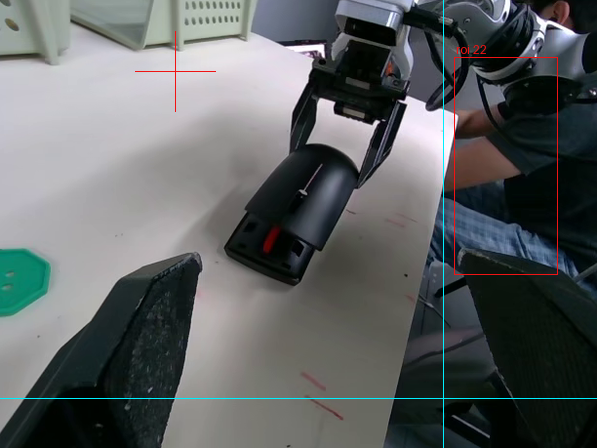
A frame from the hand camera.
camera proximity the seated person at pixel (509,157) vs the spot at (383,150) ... The spot at (383,150)
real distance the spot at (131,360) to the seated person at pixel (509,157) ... 0.931 metres
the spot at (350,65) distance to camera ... 0.285 metres
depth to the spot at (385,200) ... 0.383 metres
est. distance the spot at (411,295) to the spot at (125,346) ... 0.248 metres
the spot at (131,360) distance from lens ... 0.062 metres
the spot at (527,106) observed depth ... 0.378 metres
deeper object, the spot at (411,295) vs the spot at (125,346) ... The spot at (411,295)
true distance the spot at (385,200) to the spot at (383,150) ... 0.105 metres
